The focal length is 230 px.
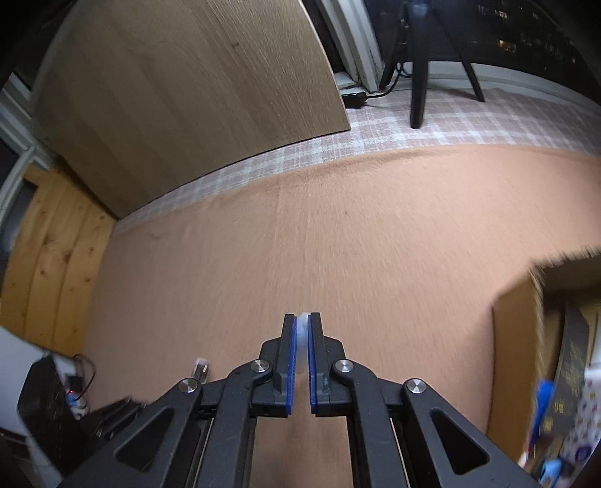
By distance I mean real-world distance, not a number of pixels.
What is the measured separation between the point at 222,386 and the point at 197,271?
21.1cm

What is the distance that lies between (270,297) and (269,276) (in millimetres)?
21

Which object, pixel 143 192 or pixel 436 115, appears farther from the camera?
pixel 143 192

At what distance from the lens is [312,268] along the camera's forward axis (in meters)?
0.197

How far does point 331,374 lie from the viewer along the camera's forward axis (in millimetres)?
74

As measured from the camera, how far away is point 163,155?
0.300m

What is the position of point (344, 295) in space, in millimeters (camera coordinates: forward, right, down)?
(179, 33, 27)

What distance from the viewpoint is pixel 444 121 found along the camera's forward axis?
0.673ft

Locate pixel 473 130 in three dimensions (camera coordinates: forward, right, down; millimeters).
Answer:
(185, 204, -155)

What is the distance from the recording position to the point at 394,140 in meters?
0.220

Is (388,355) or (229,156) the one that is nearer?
(388,355)

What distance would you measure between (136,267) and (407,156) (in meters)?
0.426

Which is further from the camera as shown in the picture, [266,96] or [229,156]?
[229,156]

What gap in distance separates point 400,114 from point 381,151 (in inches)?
3.31

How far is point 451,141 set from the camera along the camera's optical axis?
192 mm

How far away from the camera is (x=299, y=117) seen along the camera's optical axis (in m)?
0.245

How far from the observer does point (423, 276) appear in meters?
0.159
